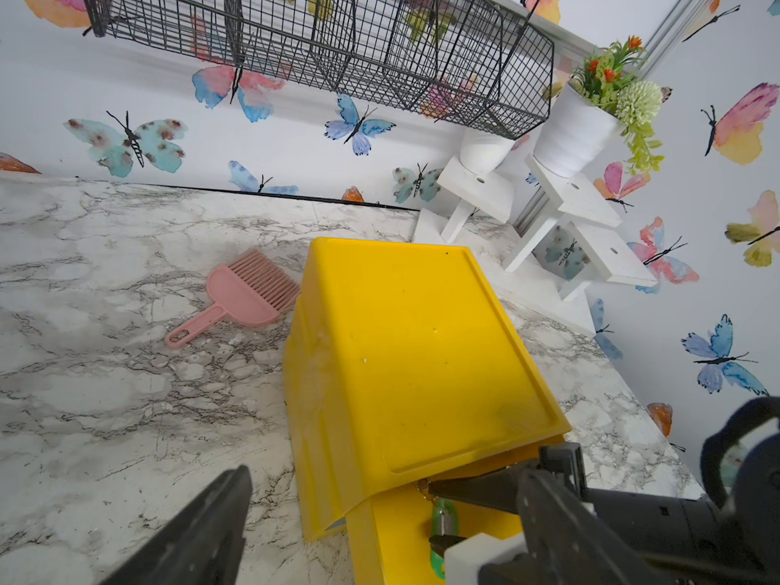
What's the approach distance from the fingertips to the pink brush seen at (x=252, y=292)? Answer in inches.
14.8
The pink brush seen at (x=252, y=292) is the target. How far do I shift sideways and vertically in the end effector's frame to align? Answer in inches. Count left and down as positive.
(7.6, 5.0)
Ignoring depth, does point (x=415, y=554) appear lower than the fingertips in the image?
yes
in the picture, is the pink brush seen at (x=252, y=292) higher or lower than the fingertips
higher
